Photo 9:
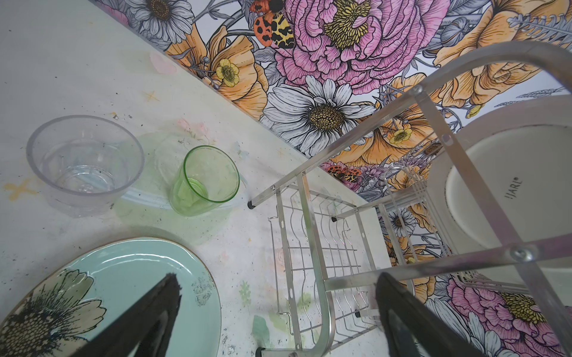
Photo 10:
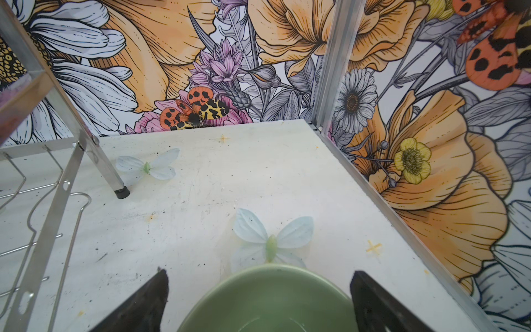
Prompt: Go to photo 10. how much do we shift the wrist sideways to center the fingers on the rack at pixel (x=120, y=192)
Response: Just about 192 millimetres to the left.

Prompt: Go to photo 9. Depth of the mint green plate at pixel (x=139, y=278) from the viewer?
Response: About 246 millimetres.

